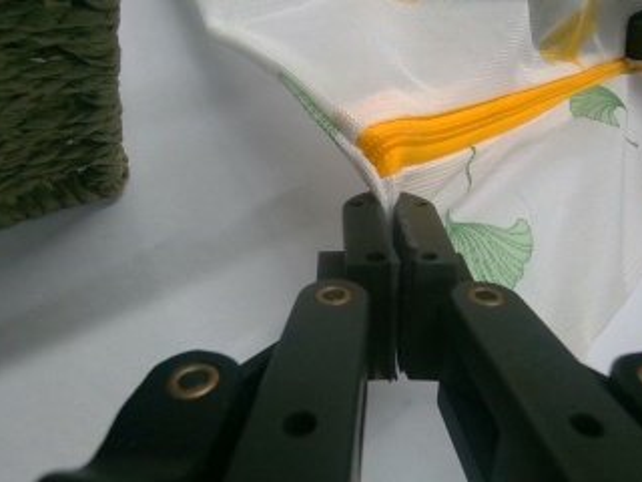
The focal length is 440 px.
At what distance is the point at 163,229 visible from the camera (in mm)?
124

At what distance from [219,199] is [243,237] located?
14 millimetres

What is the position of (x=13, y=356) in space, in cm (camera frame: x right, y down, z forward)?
(-6.7, 2.5, 10.0)

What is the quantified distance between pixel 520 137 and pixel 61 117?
171mm

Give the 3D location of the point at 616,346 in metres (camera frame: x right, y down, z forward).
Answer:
(0.116, 0.041, 0.161)

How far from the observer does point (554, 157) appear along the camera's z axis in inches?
7.52

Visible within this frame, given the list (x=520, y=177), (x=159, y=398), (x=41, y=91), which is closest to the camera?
(x=159, y=398)

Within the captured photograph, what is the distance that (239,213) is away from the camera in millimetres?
134

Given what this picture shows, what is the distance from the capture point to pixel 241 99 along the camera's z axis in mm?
153

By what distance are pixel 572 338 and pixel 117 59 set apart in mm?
163

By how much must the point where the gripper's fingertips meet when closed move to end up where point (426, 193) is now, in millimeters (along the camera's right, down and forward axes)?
(23, -11, 39)

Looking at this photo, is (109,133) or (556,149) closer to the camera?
(109,133)

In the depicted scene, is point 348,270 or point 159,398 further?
point 348,270

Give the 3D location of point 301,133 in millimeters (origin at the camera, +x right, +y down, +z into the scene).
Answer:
(-6, -38, 156)

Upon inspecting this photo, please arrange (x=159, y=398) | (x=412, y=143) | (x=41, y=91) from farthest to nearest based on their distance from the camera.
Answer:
(x=412, y=143) → (x=41, y=91) → (x=159, y=398)

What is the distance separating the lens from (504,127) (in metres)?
0.18

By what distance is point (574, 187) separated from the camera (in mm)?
187

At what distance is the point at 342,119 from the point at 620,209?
150 millimetres

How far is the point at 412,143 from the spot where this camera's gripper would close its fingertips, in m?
0.05

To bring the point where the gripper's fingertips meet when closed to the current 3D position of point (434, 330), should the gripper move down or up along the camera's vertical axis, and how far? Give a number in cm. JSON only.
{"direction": "down", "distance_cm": 2.2}

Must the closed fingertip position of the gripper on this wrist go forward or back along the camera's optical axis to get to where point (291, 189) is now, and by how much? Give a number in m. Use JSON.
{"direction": "forward", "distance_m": 0.037}

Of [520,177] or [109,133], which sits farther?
[520,177]

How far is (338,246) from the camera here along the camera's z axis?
0.459 ft

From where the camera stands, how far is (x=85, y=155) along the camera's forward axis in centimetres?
10.3

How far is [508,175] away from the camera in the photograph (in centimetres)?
17.3

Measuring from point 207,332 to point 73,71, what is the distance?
2.60 inches

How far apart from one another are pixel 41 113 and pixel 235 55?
3.50 inches
